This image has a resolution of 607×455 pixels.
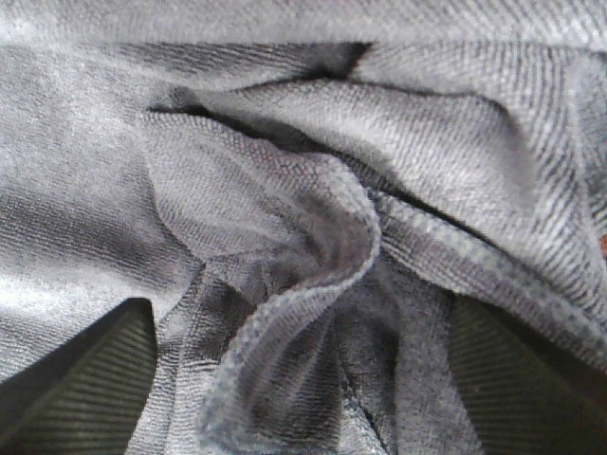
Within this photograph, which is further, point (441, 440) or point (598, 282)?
point (441, 440)

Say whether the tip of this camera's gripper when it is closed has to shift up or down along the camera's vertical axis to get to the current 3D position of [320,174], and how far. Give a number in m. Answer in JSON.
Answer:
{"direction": "up", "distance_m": 0.040}

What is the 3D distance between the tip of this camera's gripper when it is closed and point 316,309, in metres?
0.008

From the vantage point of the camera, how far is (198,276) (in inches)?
6.81

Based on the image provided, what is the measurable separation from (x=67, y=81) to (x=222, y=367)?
0.354ft

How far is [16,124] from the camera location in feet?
0.52

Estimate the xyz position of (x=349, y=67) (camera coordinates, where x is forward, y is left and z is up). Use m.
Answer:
(0.122, -0.012, 0.036)

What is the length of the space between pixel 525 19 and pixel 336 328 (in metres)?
0.12

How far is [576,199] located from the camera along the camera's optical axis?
92 mm

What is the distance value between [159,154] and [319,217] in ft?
0.19

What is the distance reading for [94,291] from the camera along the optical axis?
0.562ft

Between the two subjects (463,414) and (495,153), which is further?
(463,414)

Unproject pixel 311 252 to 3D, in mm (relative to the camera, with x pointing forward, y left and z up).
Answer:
(155, -3, -15)

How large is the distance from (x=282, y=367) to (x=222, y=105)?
0.266 feet

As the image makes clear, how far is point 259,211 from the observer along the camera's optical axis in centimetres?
15.4

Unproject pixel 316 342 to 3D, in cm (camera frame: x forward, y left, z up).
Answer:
(15.6, -0.5, -4.5)

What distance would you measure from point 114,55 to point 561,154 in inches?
4.58

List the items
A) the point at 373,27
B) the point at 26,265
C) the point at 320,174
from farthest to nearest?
the point at 26,265, the point at 320,174, the point at 373,27

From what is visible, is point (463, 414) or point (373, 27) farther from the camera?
point (463, 414)

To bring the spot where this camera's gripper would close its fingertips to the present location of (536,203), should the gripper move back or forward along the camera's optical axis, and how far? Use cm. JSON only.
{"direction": "back", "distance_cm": 2.5}

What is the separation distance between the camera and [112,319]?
101mm

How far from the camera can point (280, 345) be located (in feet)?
0.43

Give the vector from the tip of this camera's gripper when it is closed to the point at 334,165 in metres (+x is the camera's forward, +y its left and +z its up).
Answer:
(0.002, -0.009, 0.043)

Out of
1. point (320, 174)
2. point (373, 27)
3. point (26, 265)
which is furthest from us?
point (26, 265)

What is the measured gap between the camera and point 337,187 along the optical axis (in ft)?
0.40

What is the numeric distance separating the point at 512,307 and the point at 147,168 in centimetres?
12.4

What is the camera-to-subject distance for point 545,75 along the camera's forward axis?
0.292 feet
